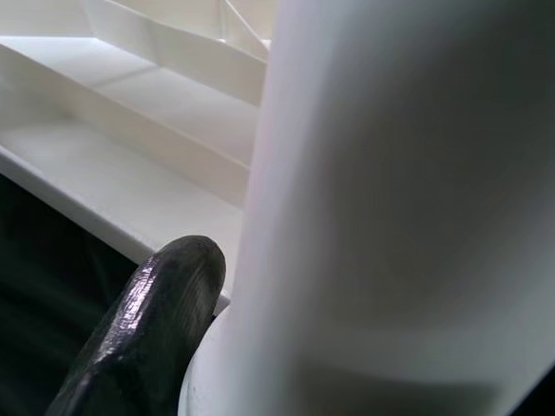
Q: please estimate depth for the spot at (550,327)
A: 5.8 centimetres.
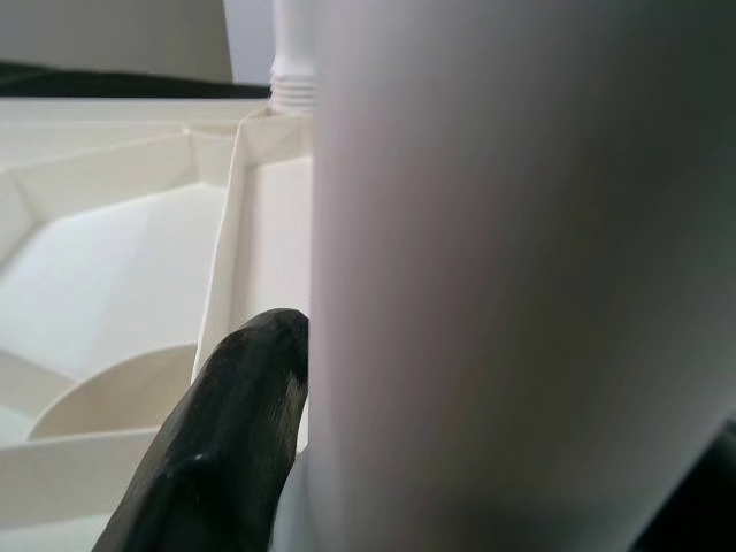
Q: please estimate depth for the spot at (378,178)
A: 6.2 centimetres.
